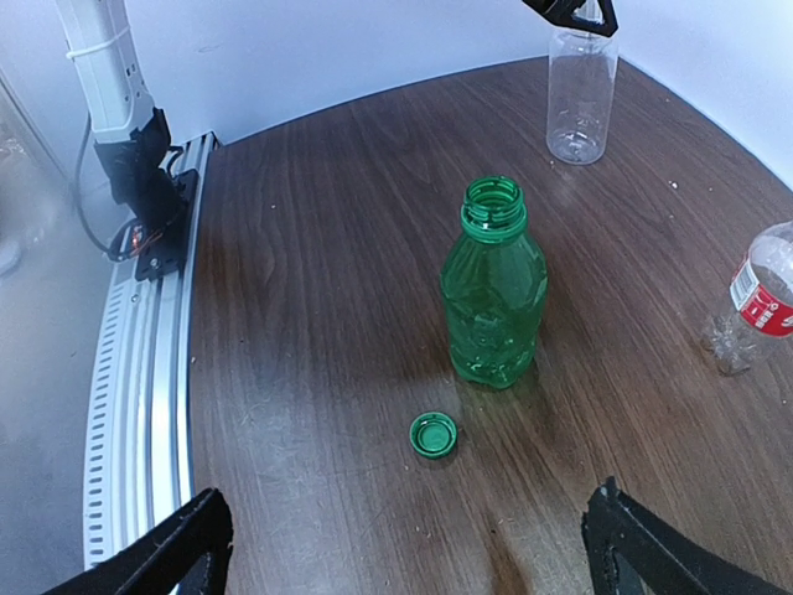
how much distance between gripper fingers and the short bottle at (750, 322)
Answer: 10.0 inches
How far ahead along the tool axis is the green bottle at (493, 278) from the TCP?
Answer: 5.0 inches
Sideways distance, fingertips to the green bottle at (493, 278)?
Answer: 1.7 inches to the right
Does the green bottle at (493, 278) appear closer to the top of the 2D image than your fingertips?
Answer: yes
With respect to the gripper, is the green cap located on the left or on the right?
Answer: right
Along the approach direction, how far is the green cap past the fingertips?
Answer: 6.1 inches
